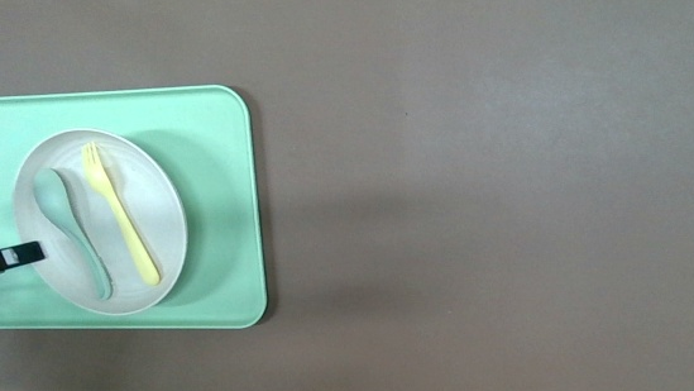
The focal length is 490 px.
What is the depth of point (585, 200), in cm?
49.5
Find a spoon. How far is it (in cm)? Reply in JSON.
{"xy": [48, 186], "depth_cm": 54.9}
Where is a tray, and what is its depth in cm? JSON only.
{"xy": [192, 129], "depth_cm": 52.2}
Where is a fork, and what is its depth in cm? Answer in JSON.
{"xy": [96, 176], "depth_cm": 53.9}
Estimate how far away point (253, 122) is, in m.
0.515
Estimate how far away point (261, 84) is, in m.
0.506
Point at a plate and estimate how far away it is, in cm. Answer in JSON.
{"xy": [149, 199], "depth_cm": 54.2}
